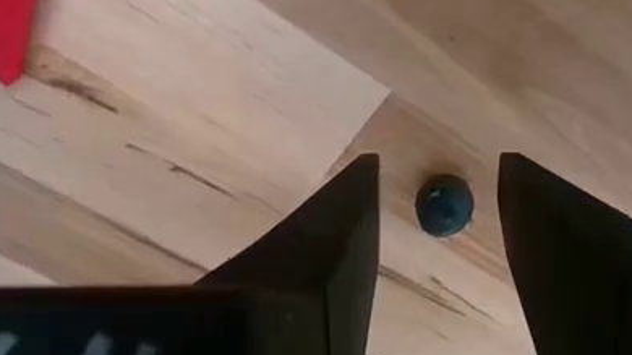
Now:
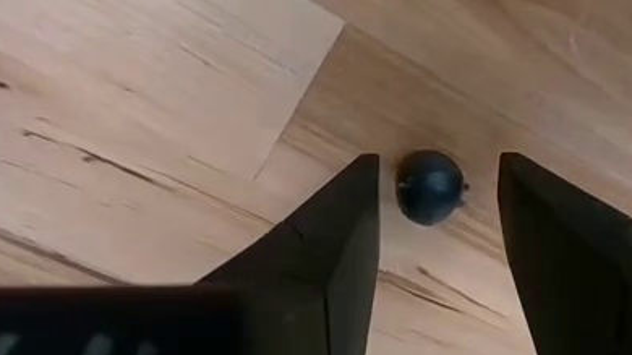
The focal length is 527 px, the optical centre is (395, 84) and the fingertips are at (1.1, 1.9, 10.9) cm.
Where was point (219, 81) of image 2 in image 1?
[285, 124]
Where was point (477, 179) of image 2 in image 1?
[482, 214]
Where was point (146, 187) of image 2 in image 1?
[219, 195]
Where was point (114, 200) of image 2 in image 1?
[192, 202]
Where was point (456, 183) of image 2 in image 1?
[466, 210]
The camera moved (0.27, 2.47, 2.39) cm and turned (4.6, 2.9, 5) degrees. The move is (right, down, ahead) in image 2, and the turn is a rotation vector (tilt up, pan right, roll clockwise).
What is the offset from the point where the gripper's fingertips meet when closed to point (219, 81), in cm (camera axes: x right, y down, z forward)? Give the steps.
In image 1: (285, 124)
Lens distortion: small
Corrected for the turn = (285, 124) rotated by (-4.6, -2.9, -5) degrees = (261, 178)
Disparity in y = 178 − 81 = 97 px
Pixels from centre = 178 − 84 = 94 px
Depth = (focal length × move down − pixels from centre × move ahead) ÷ disparity = (527 × 2.47 − 94 × 2.39) ÷ 97 = (1301.69 − 224.66) ÷ 97 = 1077.03 ÷ 97 = 11.1 cm
Right of the camera = (x − centre x) × depth ÷ focal length = (219 − 395) × 11.1 ÷ 527 = -3.7 cm
Down from the camera = (y − centre y) × depth ÷ focal length = (81 − 84) × 11.1 ÷ 527 = -0.1 cm
Offset = (right, down, depth) − fingertips = (-3.7, -0.1, 11.1) − (1.1, 1.9, 10.9) = (-4.8, -2.0, 0.2) cm
Is that point where the fingertips would close? maybe
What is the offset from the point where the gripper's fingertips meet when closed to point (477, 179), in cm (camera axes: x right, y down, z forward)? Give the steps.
In image 1: (482, 214)
Lens distortion: small
Corrected for the turn = (482, 214) rotated by (-4.6, -2.9, -5) degrees = (469, 252)
Disparity in y = 252 − 179 = 73 px
Pixels from centre = 252 − 84 = 168 px
Depth = (focal length × move down − pixels from centre × move ahead) ÷ disparity = (527 × 2.47 − 168 × 2.39) ÷ 73 = (1301.69 − 401.52) ÷ 73 = 900.17 ÷ 73 = 12.3 cm
Right of the camera = (x − centre x) × depth ÷ focal length = (477 − 395) × 12.3 ÷ 527 = 1.9 cm
Down from the camera = (y − centre y) × depth ÷ focal length = (179 − 84) × 12.3 ÷ 527 = 2.2 cm
Offset = (right, down, depth) − fingertips = (1.9, 2.2, 12.3) − (1.1, 1.9, 10.9) = (0.8, 0.3, 1.4) cm
Is that point where the fingertips would close? maybe
